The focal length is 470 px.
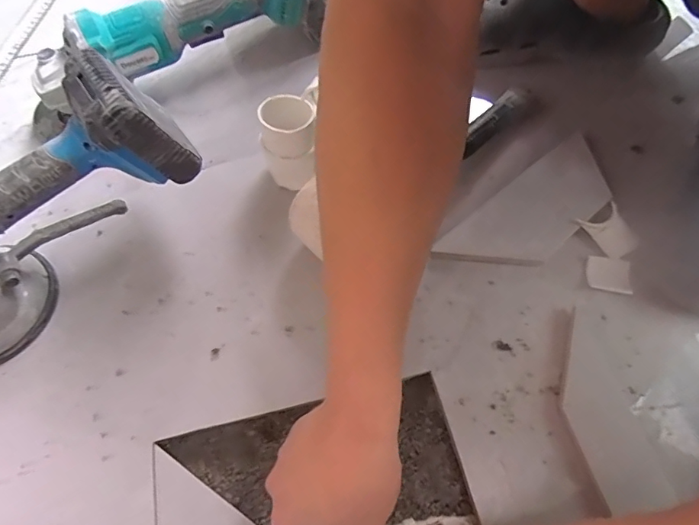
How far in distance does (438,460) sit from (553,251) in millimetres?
204

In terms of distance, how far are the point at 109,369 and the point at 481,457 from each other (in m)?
0.307

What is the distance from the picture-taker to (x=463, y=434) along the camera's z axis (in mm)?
352

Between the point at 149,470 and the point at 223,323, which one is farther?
the point at 223,323

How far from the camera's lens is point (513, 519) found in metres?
0.324

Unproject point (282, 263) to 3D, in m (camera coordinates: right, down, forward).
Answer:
(-0.061, 0.001, 0.423)

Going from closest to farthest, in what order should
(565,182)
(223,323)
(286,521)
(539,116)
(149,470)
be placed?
(286,521)
(149,470)
(223,323)
(565,182)
(539,116)

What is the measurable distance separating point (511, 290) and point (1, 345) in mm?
432

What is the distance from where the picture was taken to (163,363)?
38.9 centimetres

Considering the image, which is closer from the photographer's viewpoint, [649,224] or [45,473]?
[45,473]

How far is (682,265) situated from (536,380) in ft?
0.500

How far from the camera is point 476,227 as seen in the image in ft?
1.386

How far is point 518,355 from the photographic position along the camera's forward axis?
37.9cm

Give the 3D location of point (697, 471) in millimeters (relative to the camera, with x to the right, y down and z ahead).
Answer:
(247, 148, 330)

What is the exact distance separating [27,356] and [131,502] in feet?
0.518

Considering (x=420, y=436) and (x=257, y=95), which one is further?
(x=257, y=95)

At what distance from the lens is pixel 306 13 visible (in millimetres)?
511

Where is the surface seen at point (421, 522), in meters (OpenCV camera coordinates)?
(0.053, 0.191, 0.342)

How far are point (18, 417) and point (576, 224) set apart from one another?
0.498 metres

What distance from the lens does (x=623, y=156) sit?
1.501 ft

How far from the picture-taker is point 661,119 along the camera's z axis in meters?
0.537

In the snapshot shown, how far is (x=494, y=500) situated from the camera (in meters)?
0.331

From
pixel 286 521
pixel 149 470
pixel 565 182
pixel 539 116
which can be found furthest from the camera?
pixel 539 116
